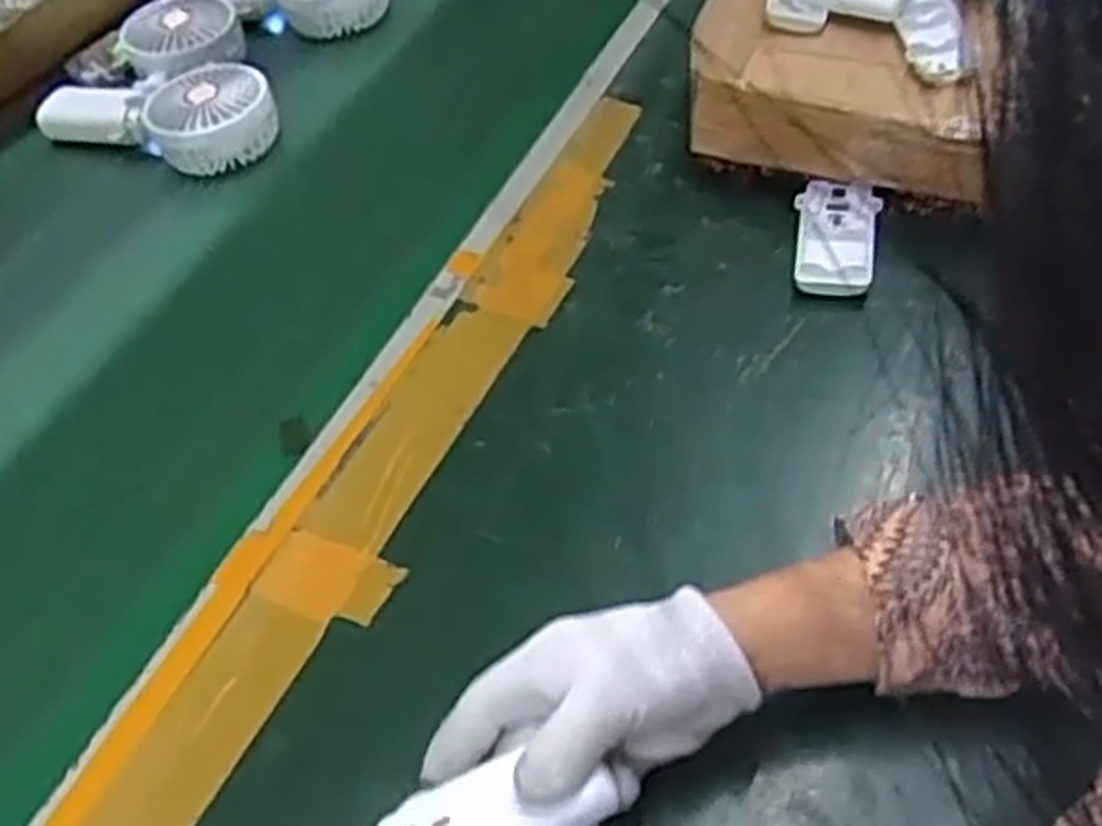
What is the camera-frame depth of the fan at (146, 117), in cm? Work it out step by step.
Edges: (42, 136), (275, 99)
Actual span across the line of sight ~ 17.4 cm
Apparent span = sqrt((275 - 42)**2 + (136 - 99)**2) = 236 px
Focal length ~ 1140 px
Distance = focal length * actual span / apparent span = 1140 * 17.4 / 236 = 84.1 cm
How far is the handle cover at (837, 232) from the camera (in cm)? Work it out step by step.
Edges: (836, 182), (836, 298)
Actual span across the line of sight ~ 7.3 cm
Apparent span = 298 - 182 = 116 px
Distance = focal length * actual span / apparent span = 1140 * 7.3 / 116 = 71.7 cm
